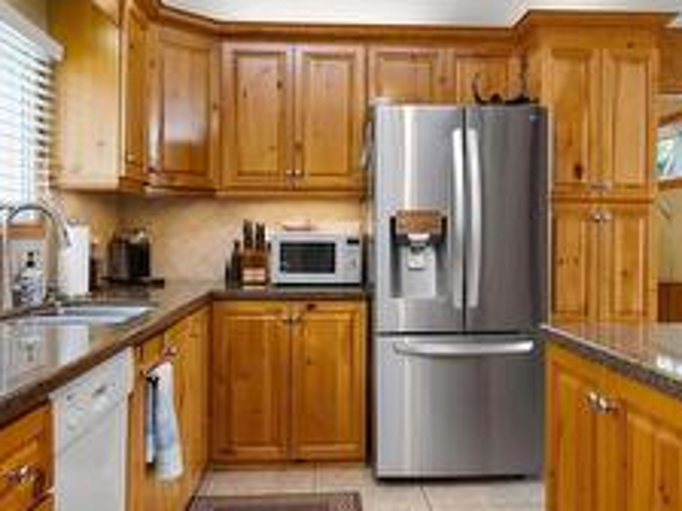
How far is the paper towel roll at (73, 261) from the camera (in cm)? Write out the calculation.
Edge pixels: (76, 222), (73, 299)
Physical size ~ 33.2 cm
Size in the image = sqrt((76 - 73)**2 + (299 - 222)**2) = 77 px
Focal length ~ 730 px
Depth = focal length * physical size / size in the image = 730 * 33.2 / 77 = 314.8 cm
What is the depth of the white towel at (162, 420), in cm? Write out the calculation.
Edge pixels: (156, 364), (168, 481)
Physical size ~ 38.6 cm
Size in the image = sqrt((168 - 156)**2 + (481 - 364)**2) = 118 px
Depth = focal length * physical size / size in the image = 730 * 38.6 / 118 = 238.8 cm
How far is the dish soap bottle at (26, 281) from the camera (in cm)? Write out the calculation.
Edge pixels: (28, 249), (28, 307)
Physical size ~ 21.8 cm
Size in the image = 307 - 249 = 58 px
Depth = focal length * physical size / size in the image = 730 * 21.8 / 58 = 274.4 cm
